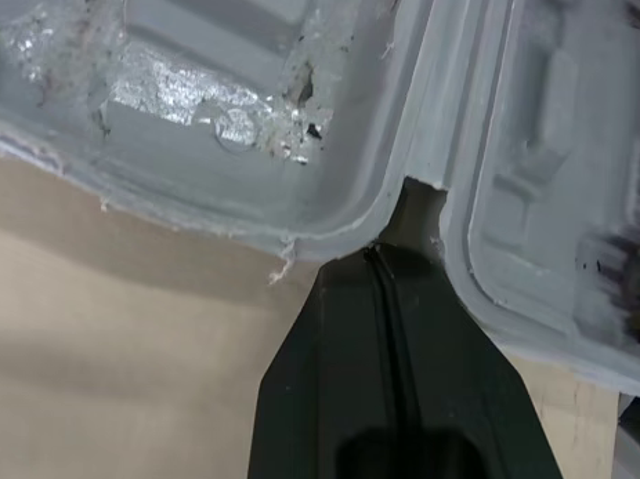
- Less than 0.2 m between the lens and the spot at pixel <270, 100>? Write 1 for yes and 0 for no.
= 1
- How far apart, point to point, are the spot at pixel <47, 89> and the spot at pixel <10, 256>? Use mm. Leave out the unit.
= 27
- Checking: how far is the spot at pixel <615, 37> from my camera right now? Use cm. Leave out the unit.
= 13.4
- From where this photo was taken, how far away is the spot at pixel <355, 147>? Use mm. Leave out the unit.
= 93
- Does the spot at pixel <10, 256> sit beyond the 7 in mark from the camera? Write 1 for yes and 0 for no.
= 0
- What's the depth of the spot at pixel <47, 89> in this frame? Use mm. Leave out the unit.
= 84
